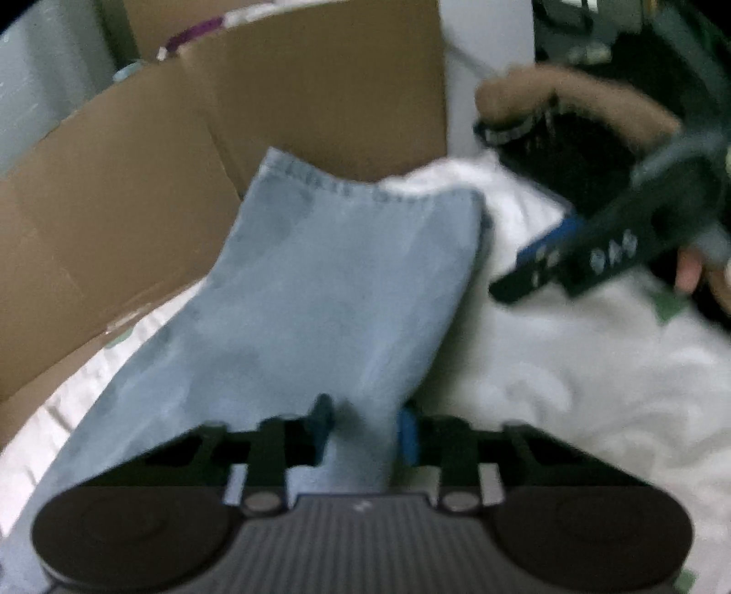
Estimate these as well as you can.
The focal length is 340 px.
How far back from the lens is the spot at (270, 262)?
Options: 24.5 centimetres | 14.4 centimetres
24.5 centimetres
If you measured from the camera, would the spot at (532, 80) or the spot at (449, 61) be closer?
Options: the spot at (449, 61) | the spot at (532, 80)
the spot at (532, 80)
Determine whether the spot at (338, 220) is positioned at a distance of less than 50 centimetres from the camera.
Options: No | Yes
Yes
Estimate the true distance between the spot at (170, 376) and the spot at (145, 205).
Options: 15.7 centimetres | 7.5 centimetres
15.7 centimetres
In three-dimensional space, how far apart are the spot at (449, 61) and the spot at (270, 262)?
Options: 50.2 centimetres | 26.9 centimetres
26.9 centimetres
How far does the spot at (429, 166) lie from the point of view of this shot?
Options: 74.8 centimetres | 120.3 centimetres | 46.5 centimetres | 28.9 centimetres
28.9 centimetres
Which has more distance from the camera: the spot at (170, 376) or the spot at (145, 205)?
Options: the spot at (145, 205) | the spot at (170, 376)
the spot at (145, 205)
